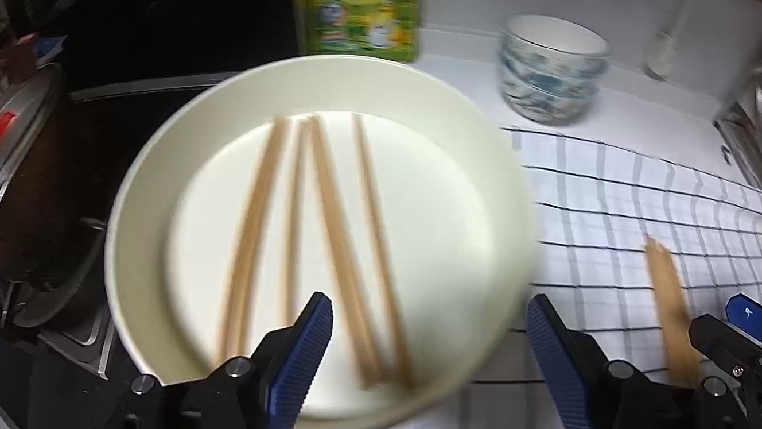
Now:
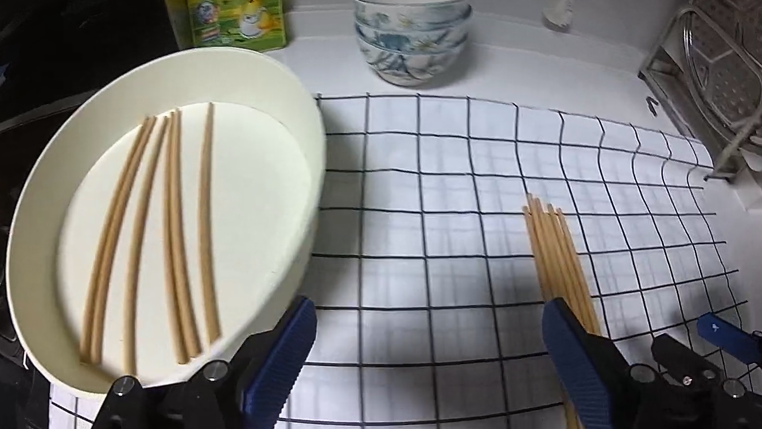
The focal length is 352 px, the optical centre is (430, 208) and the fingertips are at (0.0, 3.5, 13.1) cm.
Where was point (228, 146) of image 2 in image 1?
[389, 163]
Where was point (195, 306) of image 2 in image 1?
[377, 325]
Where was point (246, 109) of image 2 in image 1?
[397, 125]
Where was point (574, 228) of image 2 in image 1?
[678, 265]
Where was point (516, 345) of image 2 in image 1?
[642, 362]
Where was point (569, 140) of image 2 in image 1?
[674, 187]
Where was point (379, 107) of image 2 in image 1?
[528, 142]
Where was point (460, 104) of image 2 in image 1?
[594, 148]
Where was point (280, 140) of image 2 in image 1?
[442, 163]
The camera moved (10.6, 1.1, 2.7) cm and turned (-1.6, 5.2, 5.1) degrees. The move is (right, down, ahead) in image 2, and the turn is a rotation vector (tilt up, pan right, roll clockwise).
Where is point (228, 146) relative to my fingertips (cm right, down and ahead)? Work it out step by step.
In image 1: (389, 163)
Lens distortion: too large to triangulate
Depth by eye: about 25.9 cm
Right of the camera: about -17.0 cm
Down from the camera: about -5.2 cm
From the fingertips = (right, down, depth) - fingertips = (-17.0, -5.2, 25.9) - (0.0, 3.5, 13.1) = (-17.0, -8.7, 12.8) cm
Is that point where the fingertips would close? no
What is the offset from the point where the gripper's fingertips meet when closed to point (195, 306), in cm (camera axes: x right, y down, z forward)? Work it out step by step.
In image 1: (377, 325)
Lens distortion: too large to triangulate
Depth by eye: about 18.7 cm
Right of the camera: about -15.4 cm
Down from the camera: about 6.4 cm
From the fingertips = (right, down, depth) - fingertips = (-15.4, 6.4, 18.7) - (0.0, 3.5, 13.1) = (-15.4, 2.9, 5.6) cm
Is that point where the fingertips would close? no
